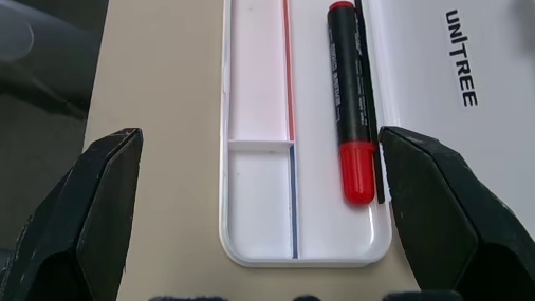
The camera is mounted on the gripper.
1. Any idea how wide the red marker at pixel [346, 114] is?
It's about 1.8 cm across.
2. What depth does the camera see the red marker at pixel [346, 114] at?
The depth is 23.3 cm.
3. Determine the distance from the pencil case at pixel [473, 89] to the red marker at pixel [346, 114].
6.4 cm or so.
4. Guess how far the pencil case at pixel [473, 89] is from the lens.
Depth: 19.5 cm.
